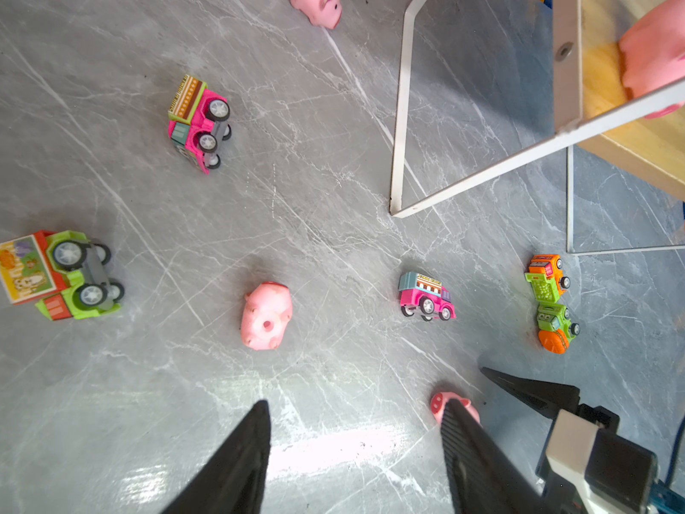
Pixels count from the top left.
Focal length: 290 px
* **viewer distance to point (184, 342):** 202mm
* **point (418, 457)-point (136, 494) closer to camera:** Point (136, 494)
* **Euclidean distance point (418, 457) to point (203, 321):** 219mm
* **distance camera to point (170, 279):** 201mm
* **closer to viewer point (203, 321) vs point (488, 19):** Point (203, 321)
* **viewer distance to point (38, 33):** 183mm
